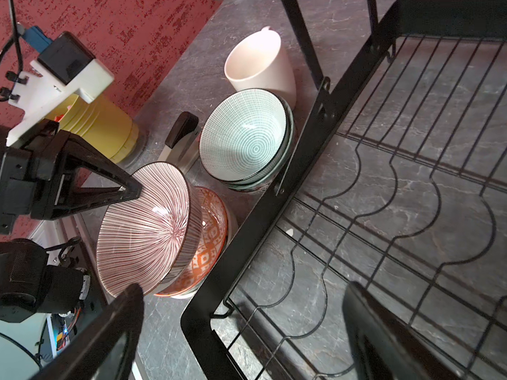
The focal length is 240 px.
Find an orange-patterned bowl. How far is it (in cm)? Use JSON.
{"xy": [213, 211], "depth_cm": 26.3}
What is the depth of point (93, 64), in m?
0.20
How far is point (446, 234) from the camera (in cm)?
21.5
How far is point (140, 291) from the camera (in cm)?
9.5
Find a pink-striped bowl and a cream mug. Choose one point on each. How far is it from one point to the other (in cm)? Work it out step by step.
Pink-striped bowl: at (149, 240), depth ≈ 25.7 cm
Cream mug: at (271, 70), depth ≈ 29.2 cm
Gap across the image ≈ 22.4 cm
Depth gap = 29.2 − 25.7 = 3.5 cm
Total distance = √(gap across the image² + depth gap²) = √(22.4² + 3.5²) = 22.7 cm
